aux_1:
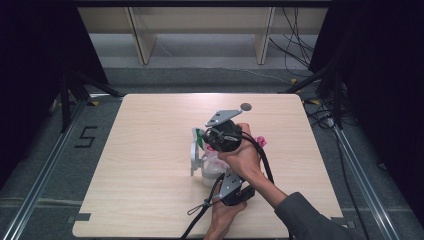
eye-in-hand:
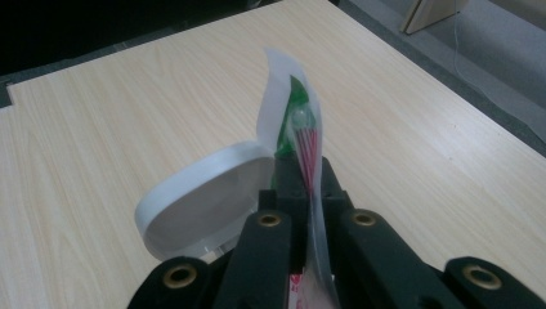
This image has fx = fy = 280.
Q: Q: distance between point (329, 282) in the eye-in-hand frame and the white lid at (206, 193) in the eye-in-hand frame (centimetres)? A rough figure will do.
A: 7 cm
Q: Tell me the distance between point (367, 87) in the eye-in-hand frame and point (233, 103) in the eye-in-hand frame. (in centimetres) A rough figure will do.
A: 20 cm
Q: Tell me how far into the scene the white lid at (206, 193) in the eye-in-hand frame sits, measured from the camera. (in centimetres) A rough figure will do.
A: 13 cm
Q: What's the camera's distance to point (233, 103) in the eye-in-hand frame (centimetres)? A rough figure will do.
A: 37 cm
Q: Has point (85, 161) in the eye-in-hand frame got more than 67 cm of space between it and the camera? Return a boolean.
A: False
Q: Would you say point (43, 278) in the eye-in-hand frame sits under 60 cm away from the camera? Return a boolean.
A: True
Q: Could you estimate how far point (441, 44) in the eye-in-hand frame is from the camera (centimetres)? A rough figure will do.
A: 150 cm
